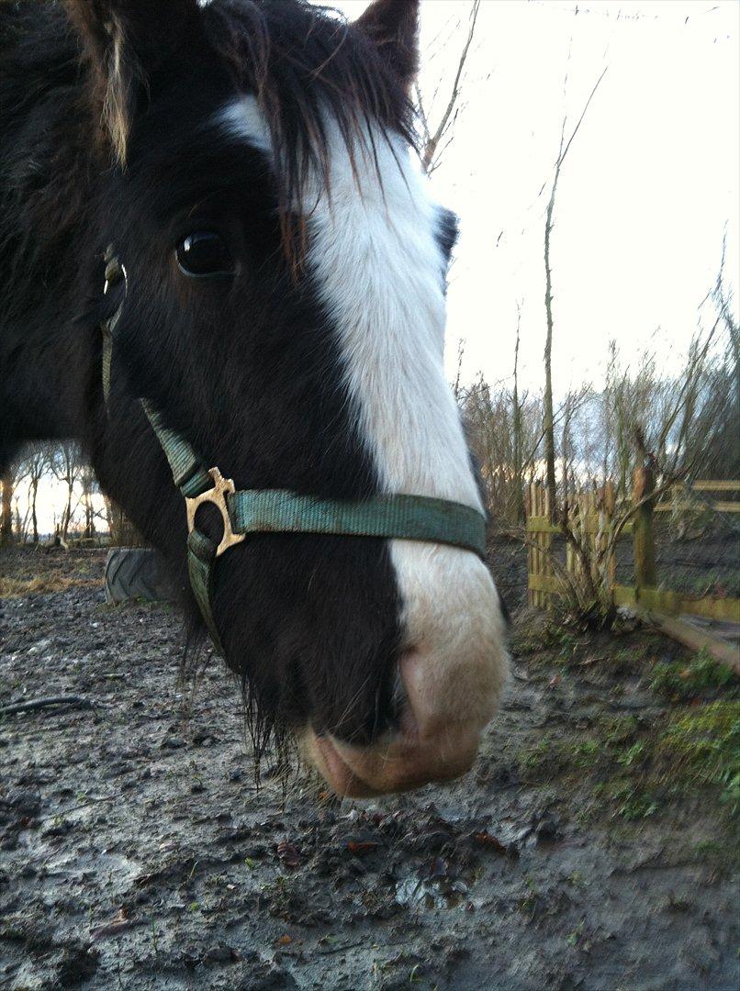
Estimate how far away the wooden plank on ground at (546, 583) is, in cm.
698.4
